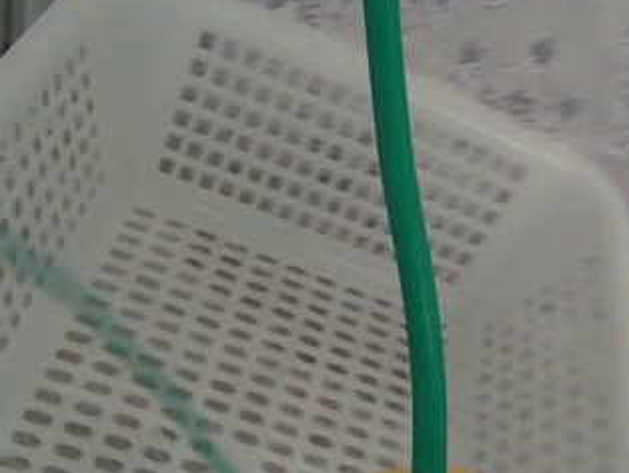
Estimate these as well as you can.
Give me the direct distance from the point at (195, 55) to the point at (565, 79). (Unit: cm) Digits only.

16.9

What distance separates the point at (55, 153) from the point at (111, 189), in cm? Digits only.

5.9

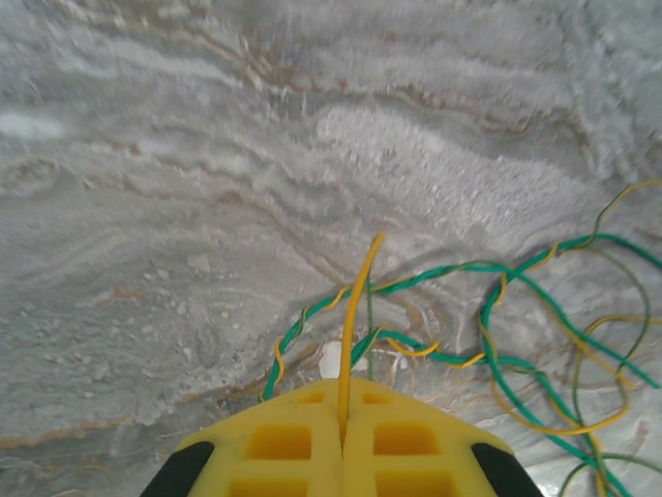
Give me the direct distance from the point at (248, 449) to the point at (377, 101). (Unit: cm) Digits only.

19.9

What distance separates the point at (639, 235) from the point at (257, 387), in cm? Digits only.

22.5

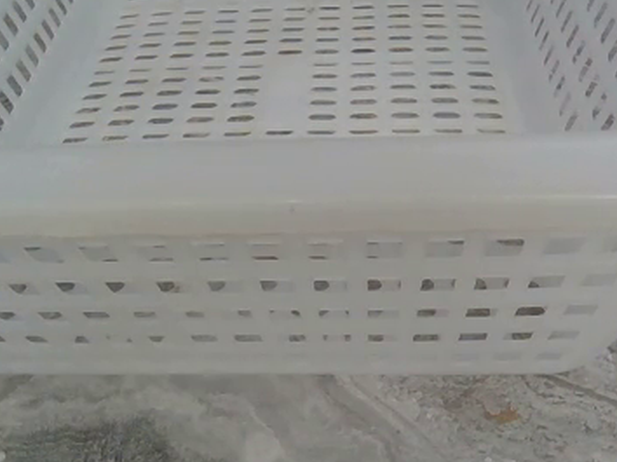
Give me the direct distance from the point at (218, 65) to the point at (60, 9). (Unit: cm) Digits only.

7.7

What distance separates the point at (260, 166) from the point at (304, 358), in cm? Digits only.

8.8

